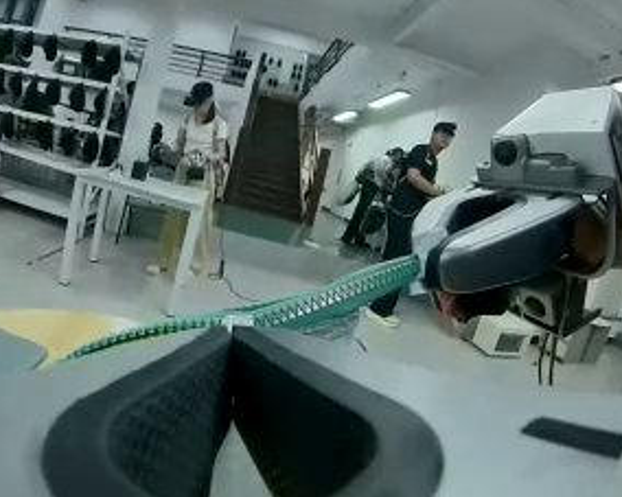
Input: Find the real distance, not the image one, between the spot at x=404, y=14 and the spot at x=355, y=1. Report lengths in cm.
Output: Somewhere around 51.7 centimetres.
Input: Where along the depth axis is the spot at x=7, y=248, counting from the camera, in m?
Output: About 1.854 metres.
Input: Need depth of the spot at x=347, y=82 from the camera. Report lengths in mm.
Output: 4541 millimetres or so.
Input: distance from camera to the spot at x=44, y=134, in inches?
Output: It's about 93.9 inches away.
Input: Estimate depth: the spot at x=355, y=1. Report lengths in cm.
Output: 283.2 centimetres or so.
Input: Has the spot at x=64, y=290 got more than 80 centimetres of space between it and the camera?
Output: yes
